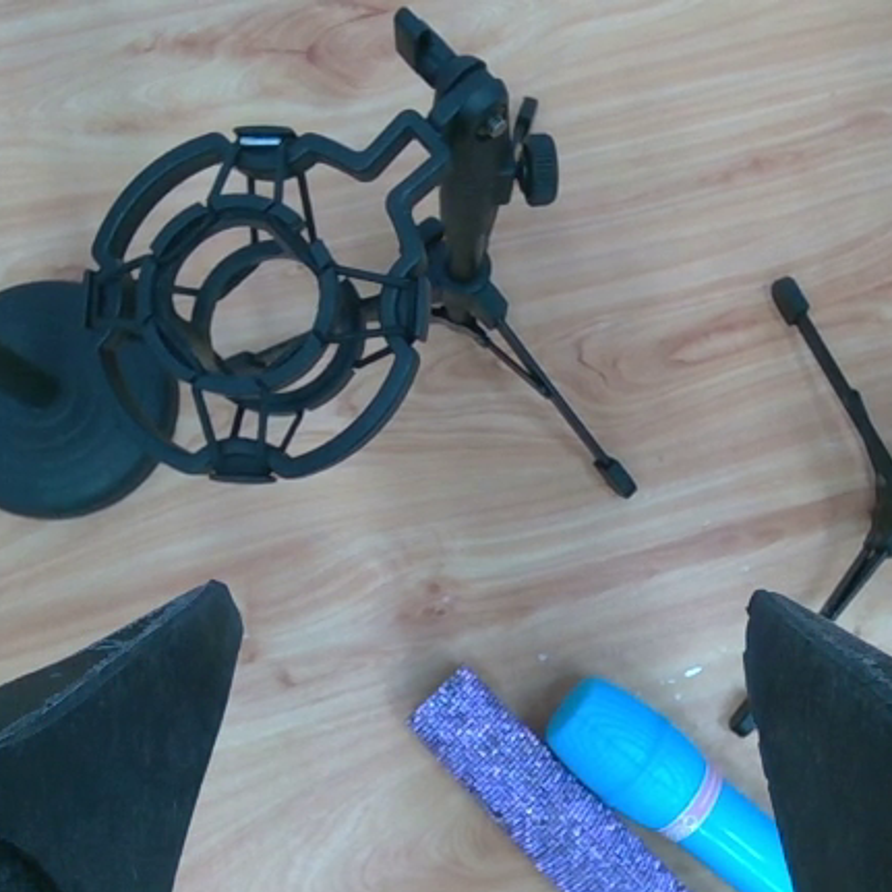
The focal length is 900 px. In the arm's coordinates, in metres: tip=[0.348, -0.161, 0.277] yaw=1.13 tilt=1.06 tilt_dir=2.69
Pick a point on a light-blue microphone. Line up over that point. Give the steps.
Light-blue microphone: pixel (621, 746)
Going straight down, the gripper lands at: (468, 642)
Offset right in the picture ≈ 0.063 m
Offset up in the picture ≈ -0.042 m
Picture right, in the arm's axes = (cos(yaw), sin(yaw)) = (cos(1.13), sin(1.13)) = (0.427, 0.904)
Picture up, in the arm's axes = (-sin(yaw), cos(yaw)) = (-0.904, 0.427)
Move = offset right × picture right + offset up × picture up = 0.063 × (0.427, 0.904) + (-0.042) × (-0.904, 0.427) = (0.065, 0.039) m
Goal = tip + move = (0.348, -0.161) + (0.065, 0.039) = (0.413, -0.122) m
Distance to move = √(0.065² + 0.039²) = 0.076 m
Lined up before the move (within 0.02 m)? 0.076 ≥ 0.02, so no
